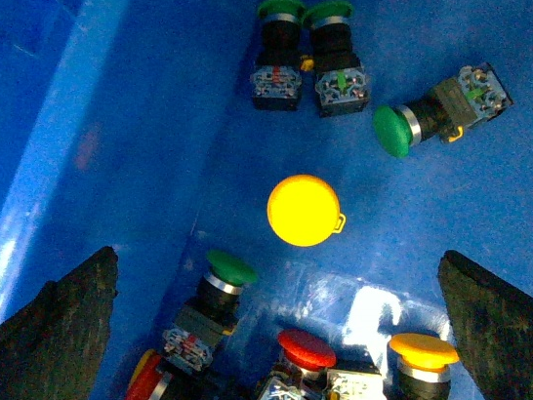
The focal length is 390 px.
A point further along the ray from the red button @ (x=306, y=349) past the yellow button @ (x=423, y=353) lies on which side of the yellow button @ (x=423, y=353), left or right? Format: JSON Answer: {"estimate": "right"}
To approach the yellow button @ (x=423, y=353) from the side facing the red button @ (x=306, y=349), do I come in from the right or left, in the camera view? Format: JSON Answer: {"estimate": "left"}
